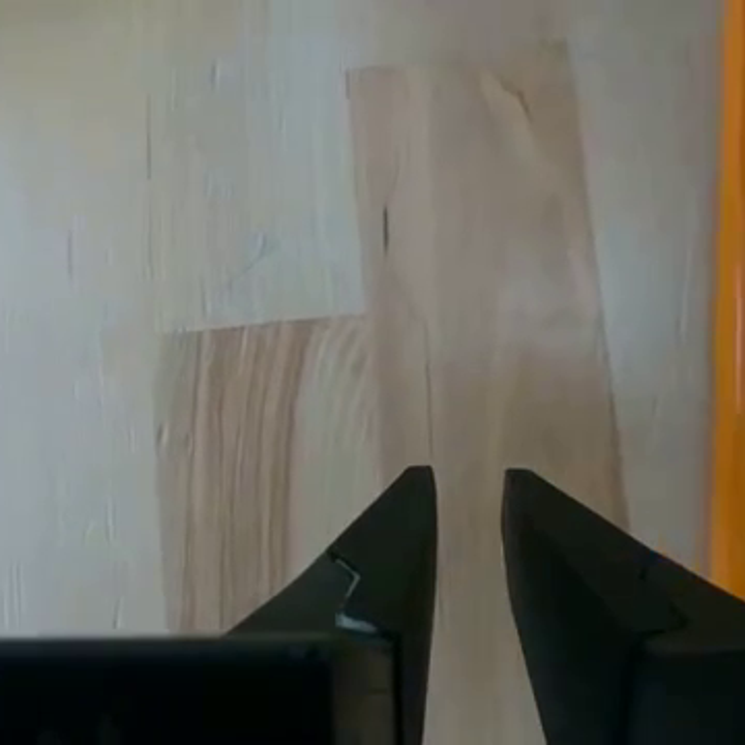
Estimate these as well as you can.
Tell me the end-effector-frame translation to the thick yellow pencil located at (x=739, y=251). Measure in m. Format: JSON Use signs: + is right and up and forward. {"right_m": 0.050, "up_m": 0.036, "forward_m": 0.024}
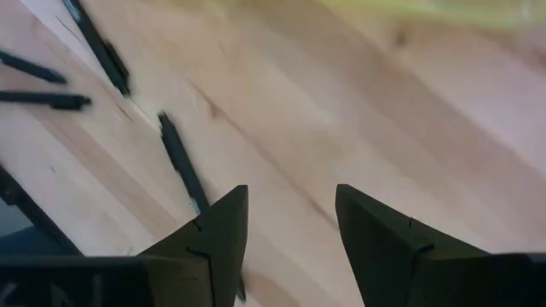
Tell me the end-effector-frame translation to the black pen located at (x=31, y=68). Measure in m. Format: JSON Use signs: + is right and up and forward. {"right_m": -0.209, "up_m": 0.042, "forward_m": 0.141}
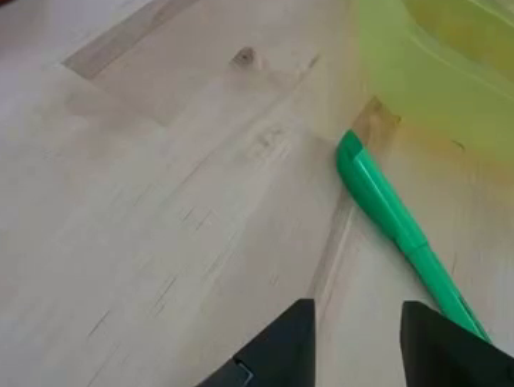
Tell me the end-effector-frame translation to the slim green marker located at (x=372, y=191). Measure in m. Format: JSON Use signs: + is right and up and forward. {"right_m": 0.013, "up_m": 0.007, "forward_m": 0.098}
